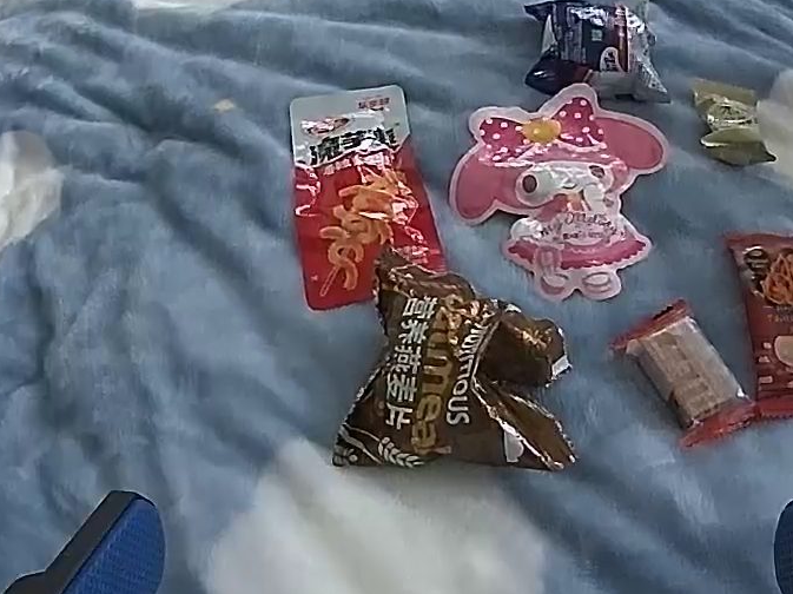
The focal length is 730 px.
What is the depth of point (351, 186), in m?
0.34
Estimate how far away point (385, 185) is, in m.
0.34
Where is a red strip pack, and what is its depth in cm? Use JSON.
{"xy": [354, 200], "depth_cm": 33.6}
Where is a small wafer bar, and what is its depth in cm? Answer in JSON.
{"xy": [685, 374], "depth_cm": 26.8}
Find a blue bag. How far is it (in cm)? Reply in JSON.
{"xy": [594, 43], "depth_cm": 36.2}
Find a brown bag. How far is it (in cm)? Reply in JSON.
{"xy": [455, 374], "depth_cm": 25.5}
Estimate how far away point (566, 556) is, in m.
0.24
